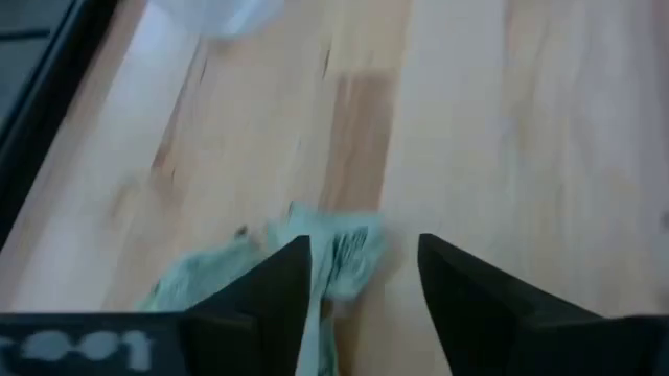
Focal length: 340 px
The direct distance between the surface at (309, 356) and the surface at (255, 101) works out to 12.8 centimeters.
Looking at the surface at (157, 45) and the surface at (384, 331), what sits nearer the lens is the surface at (384, 331).
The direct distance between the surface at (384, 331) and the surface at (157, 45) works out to 22.8 centimeters.
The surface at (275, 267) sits 7.9 centimeters from the camera.
